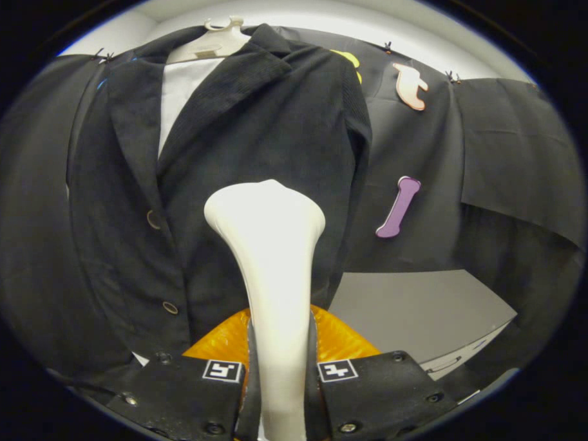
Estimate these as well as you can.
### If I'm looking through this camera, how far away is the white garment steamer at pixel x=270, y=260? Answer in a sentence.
Relative to the camera, the white garment steamer at pixel x=270, y=260 sits at a depth of 0.123 m.

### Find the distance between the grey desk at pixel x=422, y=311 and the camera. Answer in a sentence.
The camera is separated from the grey desk at pixel x=422, y=311 by 0.320 m.

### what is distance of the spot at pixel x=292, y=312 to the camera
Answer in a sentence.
Along the camera's viewing axis, the spot at pixel x=292, y=312 is 0.108 m out.

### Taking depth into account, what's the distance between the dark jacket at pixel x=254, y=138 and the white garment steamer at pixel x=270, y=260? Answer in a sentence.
The straight-line distance between the dark jacket at pixel x=254, y=138 and the white garment steamer at pixel x=270, y=260 is 0.139 m.

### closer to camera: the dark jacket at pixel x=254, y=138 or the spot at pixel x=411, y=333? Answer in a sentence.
Out of the dark jacket at pixel x=254, y=138 and the spot at pixel x=411, y=333, closest to the camera is the dark jacket at pixel x=254, y=138.

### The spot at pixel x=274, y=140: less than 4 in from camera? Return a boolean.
False

